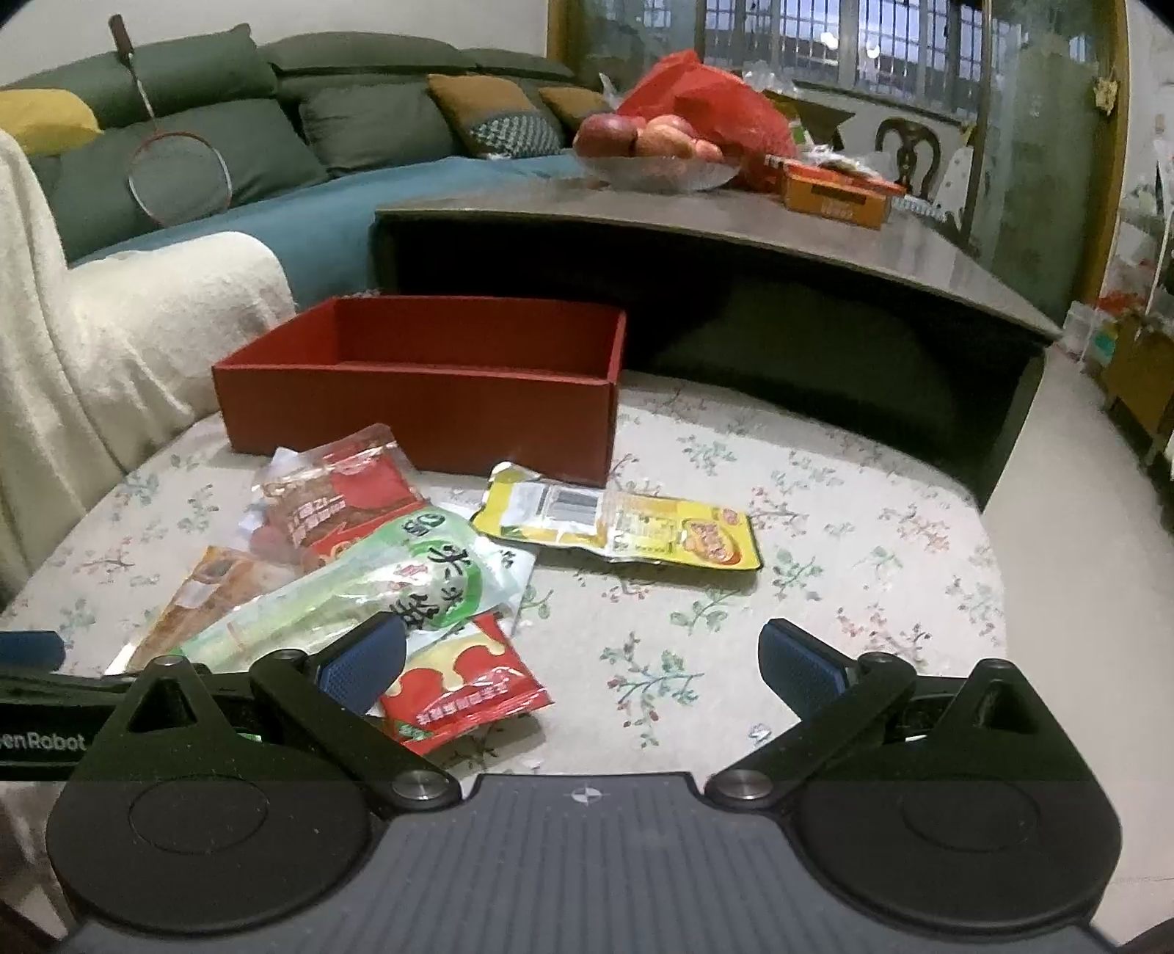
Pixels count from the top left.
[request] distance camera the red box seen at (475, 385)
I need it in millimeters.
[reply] 303 mm
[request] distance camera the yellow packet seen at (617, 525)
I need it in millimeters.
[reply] 291 mm
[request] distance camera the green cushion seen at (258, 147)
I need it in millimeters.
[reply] 792 mm
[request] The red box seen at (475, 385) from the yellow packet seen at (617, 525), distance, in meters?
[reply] 0.112 m
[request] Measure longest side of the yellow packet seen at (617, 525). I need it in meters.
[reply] 0.155 m
